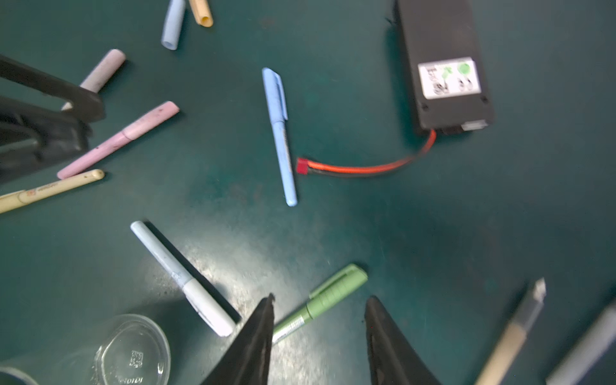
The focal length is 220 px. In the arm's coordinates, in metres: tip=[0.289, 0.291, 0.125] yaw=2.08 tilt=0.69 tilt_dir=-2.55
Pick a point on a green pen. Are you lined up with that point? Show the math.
Green pen: pixel (349, 278)
Where the gripper would land if lowered straight down: (325, 270)
Offset right in the picture: about 0.022 m
Offset up in the picture: about -0.005 m
Picture right, in the arm's axes = (cos(yaw), sin(yaw)) = (cos(2.08), sin(2.08)) = (-0.487, 0.873)
Picture up, in the arm's axes = (-sin(yaw), cos(yaw)) = (-0.873, -0.487)
Move = offset right * picture right + offset up * picture up = 0.022 * (-0.487, 0.873) + (-0.005) * (-0.873, -0.487) = (-0.006, 0.022) m
New position = tip + move = (0.289, 0.291) + (-0.006, 0.022) = (0.283, 0.313) m
Distance to move = sqrt((-0.006)^2 + 0.022^2) = 0.023 m
Lined up (within 0.02 m)? 0.023 >= 0.02, so no
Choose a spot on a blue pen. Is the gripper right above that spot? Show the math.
Blue pen: pixel (272, 82)
Where the gripper would land if lowered straight down: (325, 270)
Offset right in the picture: about -0.052 m
Offset up in the picture: about 0.177 m
Picture right, in the arm's axes = (cos(yaw), sin(yaw)) = (cos(2.08), sin(2.08)) = (-0.487, 0.873)
Picture up, in the arm's axes = (-sin(yaw), cos(yaw)) = (-0.873, -0.487)
Move = offset right * picture right + offset up * picture up = -0.052 * (-0.487, 0.873) + 0.177 * (-0.873, -0.487) = (-0.129, -0.132) m
New position = tip + move = (0.289, 0.291) + (-0.129, -0.132) = (0.160, 0.159) m
Distance to move = sqrt((-0.129)^2 + (-0.132)^2) = 0.185 m
Lined up (within 0.02 m)? 0.185 >= 0.02, so no
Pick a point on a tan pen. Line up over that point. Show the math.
Tan pen: pixel (71, 182)
Where the gripper would land if lowered straight down: (325, 270)
Offset right in the picture: about -0.258 m
Offset up in the picture: about 0.081 m
Picture right, in the arm's axes = (cos(yaw), sin(yaw)) = (cos(2.08), sin(2.08)) = (-0.487, 0.873)
Picture up, in the arm's axes = (-sin(yaw), cos(yaw)) = (-0.873, -0.487)
Move = offset right * picture right + offset up * picture up = -0.258 * (-0.487, 0.873) + 0.081 * (-0.873, -0.487) = (0.055, -0.265) m
New position = tip + move = (0.289, 0.291) + (0.055, -0.265) = (0.344, 0.026) m
Distance to move = sqrt(0.055^2 + (-0.265)^2) = 0.271 m
Lined up to begin with (within 0.02 m)? 0.271 >= 0.02, so no
